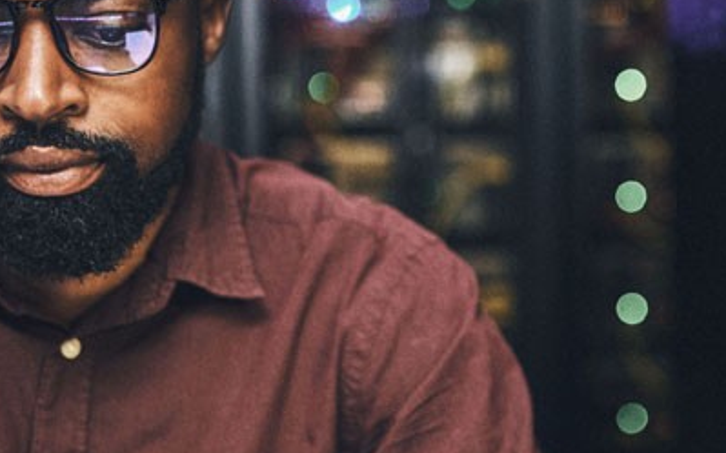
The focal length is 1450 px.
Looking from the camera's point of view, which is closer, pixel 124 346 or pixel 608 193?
pixel 124 346

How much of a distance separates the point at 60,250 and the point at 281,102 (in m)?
2.81

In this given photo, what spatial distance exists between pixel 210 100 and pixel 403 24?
596mm

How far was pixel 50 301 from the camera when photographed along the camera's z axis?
53.0 inches

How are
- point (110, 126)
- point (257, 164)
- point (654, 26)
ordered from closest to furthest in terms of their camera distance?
point (110, 126) → point (257, 164) → point (654, 26)

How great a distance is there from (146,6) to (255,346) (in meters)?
0.33

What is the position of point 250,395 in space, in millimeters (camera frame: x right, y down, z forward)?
(-101, 152, 1302)

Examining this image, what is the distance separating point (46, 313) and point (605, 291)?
2779mm

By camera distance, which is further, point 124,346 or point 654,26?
point 654,26

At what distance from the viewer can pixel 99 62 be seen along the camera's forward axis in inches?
46.0

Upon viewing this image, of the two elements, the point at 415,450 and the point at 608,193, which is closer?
the point at 415,450

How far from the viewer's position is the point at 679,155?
1915 millimetres

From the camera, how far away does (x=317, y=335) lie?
1.32 metres

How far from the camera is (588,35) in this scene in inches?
147

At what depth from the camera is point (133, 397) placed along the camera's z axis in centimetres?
130

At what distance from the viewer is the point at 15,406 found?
1304mm

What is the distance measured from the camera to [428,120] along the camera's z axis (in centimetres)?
397

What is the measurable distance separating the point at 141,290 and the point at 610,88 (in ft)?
9.05

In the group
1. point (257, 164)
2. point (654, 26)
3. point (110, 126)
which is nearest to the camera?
point (110, 126)

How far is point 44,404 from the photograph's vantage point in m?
1.28

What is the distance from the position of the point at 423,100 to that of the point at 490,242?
1.41 ft

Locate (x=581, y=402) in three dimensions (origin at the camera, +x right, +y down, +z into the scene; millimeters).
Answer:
(575, 464, 3806)

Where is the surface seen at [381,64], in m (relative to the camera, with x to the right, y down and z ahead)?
(0.05, -0.45, 4.03)
